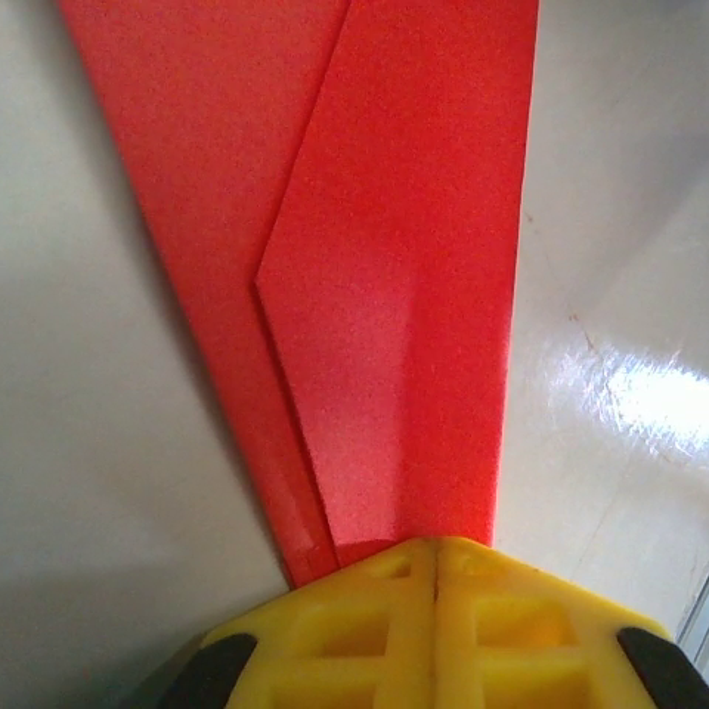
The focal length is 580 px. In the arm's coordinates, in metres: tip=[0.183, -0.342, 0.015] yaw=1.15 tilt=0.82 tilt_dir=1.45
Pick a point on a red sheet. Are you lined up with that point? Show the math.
Red sheet: at (387, 272)
Going straight down, the gripper lands at: (424, 563)
Offset right in the picture ≈ -0.009 m
Offset up in the picture ≈ 0.049 m
Picture right, in the arm's axes = (cos(yaw), sin(yaw)) = (cos(1.15), sin(1.15)) = (0.408, 0.913)
Picture up, in the arm's axes = (-sin(yaw), cos(yaw)) = (-0.913, 0.408)
Move = offset right × picture right + offset up × picture up = -0.009 × (0.408, 0.913) + 0.049 × (-0.913, 0.408) = (-0.048, 0.012) m
Goal = tip + move = (0.183, -0.342) + (-0.048, 0.012) = (0.135, -0.330) m
Length of the move = √((-0.048)² + 0.012²) = 0.049 m
Lined up (within 0.02 m)? 0.049 ≥ 0.02, so no
